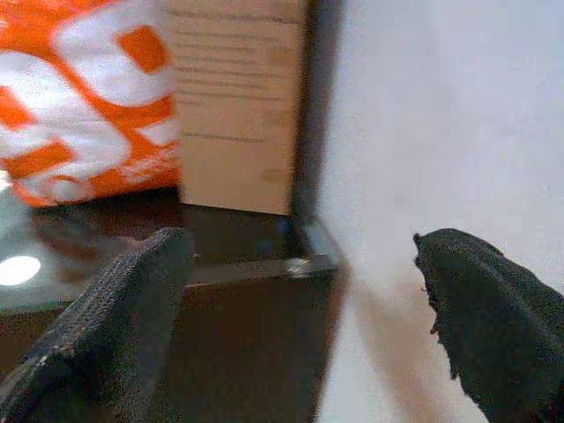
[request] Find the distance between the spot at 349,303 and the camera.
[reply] 51.0 cm
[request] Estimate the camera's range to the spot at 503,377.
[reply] 6.9 cm
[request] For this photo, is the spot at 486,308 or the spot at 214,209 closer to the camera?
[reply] the spot at 486,308
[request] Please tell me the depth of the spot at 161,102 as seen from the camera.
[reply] 50.1 cm
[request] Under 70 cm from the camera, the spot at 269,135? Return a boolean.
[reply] true
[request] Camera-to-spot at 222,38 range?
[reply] 42.7 cm
